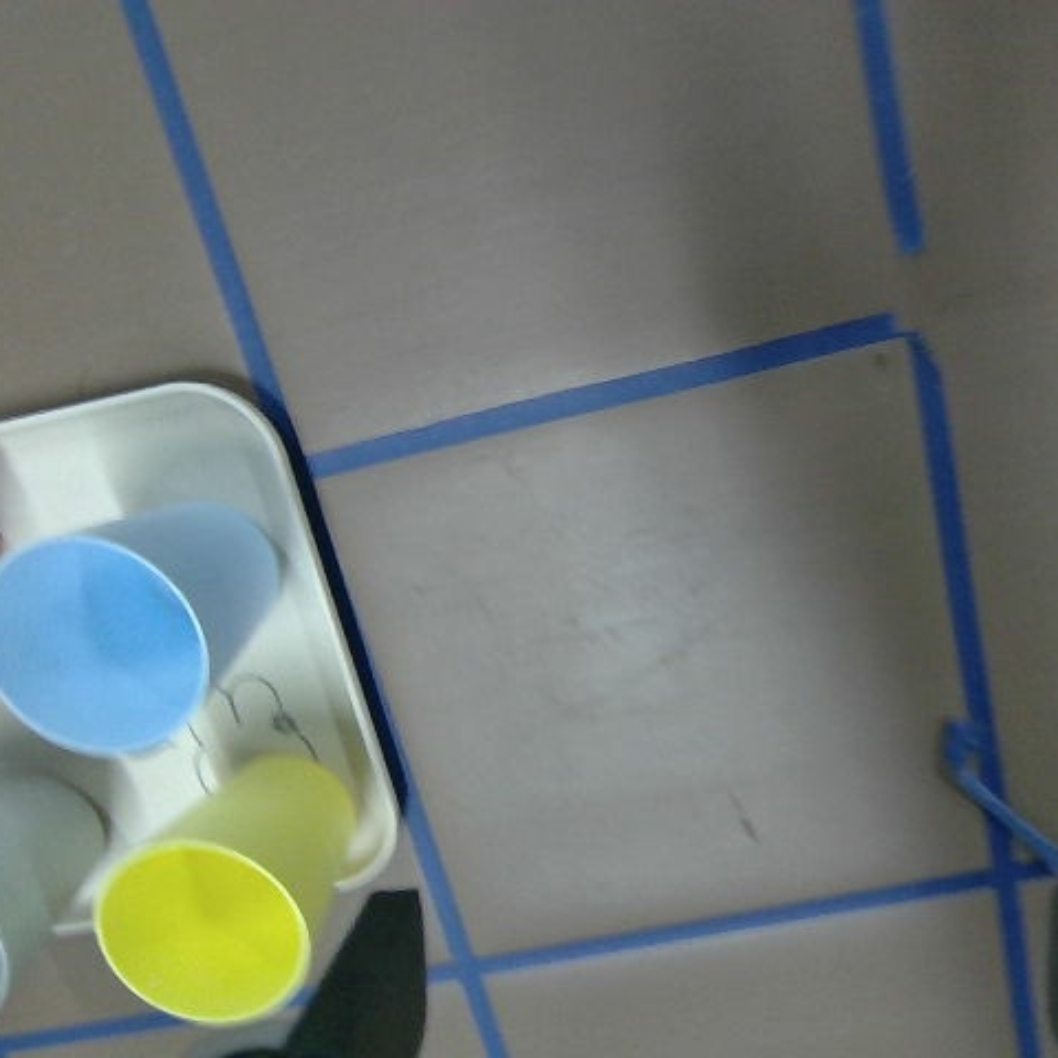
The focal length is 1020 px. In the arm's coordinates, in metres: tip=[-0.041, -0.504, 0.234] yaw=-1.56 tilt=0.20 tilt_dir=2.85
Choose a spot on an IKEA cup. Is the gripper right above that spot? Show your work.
IKEA cup: pixel (27, 838)
Spot straight below the gripper: (732, 498)
Error right in the picture ~ -0.271 m
Error up in the picture ~ -0.125 m
Picture right, in the arm's axes = (cos(yaw), sin(yaw)) = (cos(-1.56), sin(-1.56)) = (0.011, -1.000)
Picture up, in the arm's axes = (-sin(yaw), cos(yaw)) = (1.000, 0.011)
Move = error right * picture right + error up * picture up = -0.271 * (0.011, -1.000) + (-0.125) * (1.000, 0.011) = (-0.128, 0.270) m
Target = tip + move = (-0.041, -0.504) + (-0.128, 0.270) = (-0.169, -0.234) m
Length of the move = sqrt((-0.128)**2 + 0.270**2) = 0.299 m
Lined up (within 0.02 m)? 0.299 >= 0.02, so no
